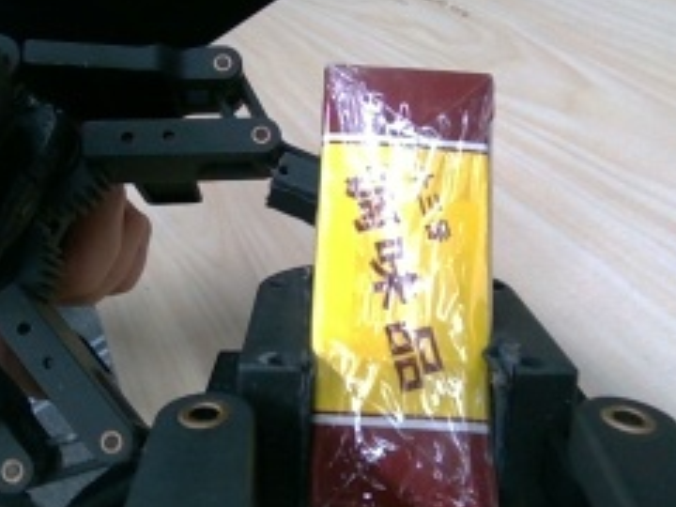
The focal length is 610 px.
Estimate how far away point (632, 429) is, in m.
0.067
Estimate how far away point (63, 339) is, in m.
0.143
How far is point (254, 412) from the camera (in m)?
0.076
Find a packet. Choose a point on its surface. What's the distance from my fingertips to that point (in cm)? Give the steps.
Where the fingertips would meet: at (365, 305), depth ≈ 11.2 cm
Packet: at (407, 294), depth ≈ 8.4 cm
Ahead = object depth − fingertip depth = 8.4 − 11.2 = -2.8 cm
Right of the fingertips ≈ 0.3 cm
Down from the fingertips ≈ -0.3 cm
Total distance = √(ahead² + right² + down²) = √((-2.8)² + 0.3² + (-0.3)²) = 2.8 cm
